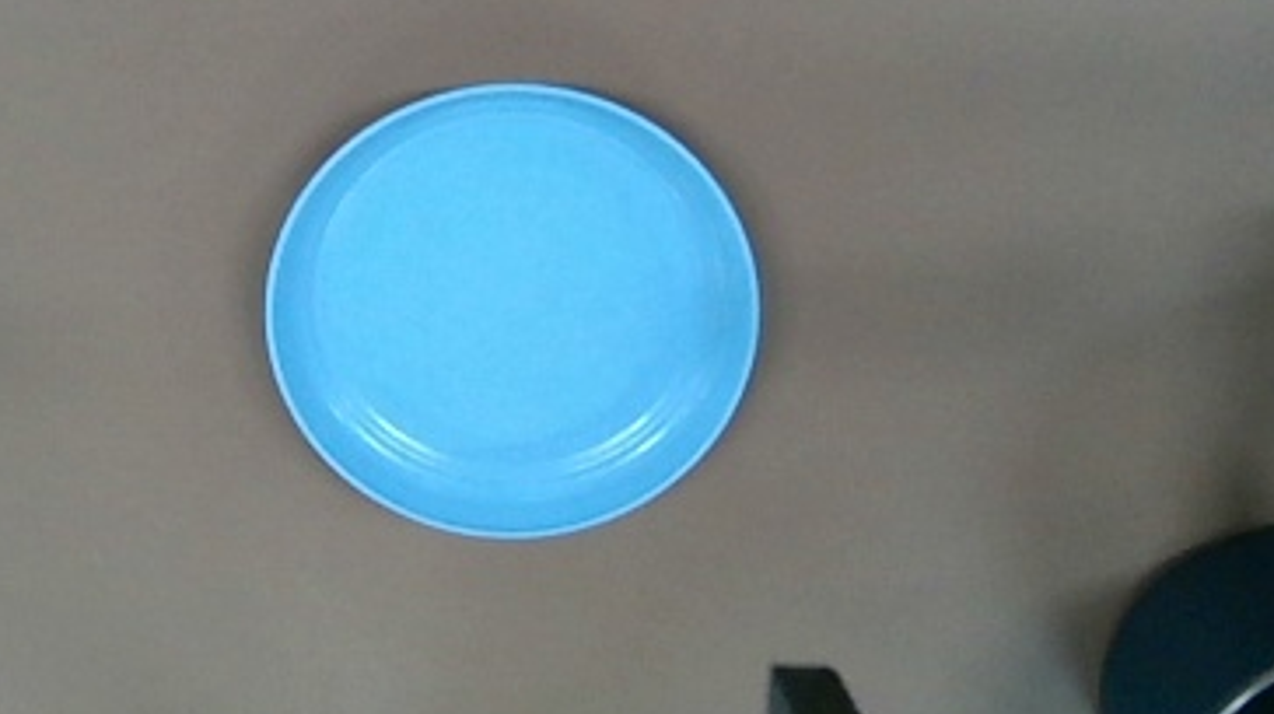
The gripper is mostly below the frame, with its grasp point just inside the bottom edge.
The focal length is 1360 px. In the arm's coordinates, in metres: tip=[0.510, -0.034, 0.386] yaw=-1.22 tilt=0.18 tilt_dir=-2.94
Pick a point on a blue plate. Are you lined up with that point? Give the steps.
Blue plate: pixel (512, 285)
Going straight down, the gripper lands at: (460, 68)
Error right in the image ≈ 0.021 m
Error up in the image ≈ -0.089 m
Image right, in the arm's axes = (cos(yaw), sin(yaw)) = (cos(-1.22), sin(-1.22)) = (0.344, -0.939)
Image up, in the arm's axes = (-sin(yaw), cos(yaw)) = (0.939, 0.344)
Move = error right * image right + error up * image up = 0.021 * (0.344, -0.939) + (-0.089) * (0.939, 0.344) = (-0.076, -0.050) m
Target = tip + move = (0.510, -0.034) + (-0.076, -0.050) = (0.434, -0.084) m
Distance to move = sqrt((-0.076)^2 + (-0.050)^2) = 0.091 m
Lined up (within 0.02 m)? 0.091 >= 0.02, so no
